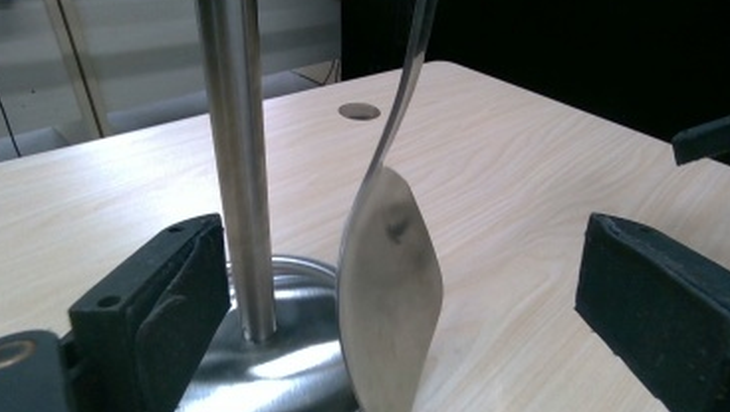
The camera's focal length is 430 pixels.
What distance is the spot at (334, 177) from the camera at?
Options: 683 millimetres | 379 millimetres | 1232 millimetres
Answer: 379 millimetres
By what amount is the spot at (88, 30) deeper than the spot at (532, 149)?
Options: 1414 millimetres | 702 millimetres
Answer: 702 millimetres
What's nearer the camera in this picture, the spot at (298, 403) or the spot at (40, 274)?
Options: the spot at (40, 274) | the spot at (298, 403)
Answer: the spot at (298, 403)
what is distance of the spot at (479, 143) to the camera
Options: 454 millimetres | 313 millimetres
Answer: 454 millimetres
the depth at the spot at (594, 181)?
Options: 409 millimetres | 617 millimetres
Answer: 409 millimetres
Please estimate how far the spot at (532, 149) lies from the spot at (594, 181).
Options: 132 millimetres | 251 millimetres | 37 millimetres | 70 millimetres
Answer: 70 millimetres
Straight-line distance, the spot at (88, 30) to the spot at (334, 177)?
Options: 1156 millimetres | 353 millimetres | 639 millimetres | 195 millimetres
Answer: 1156 millimetres
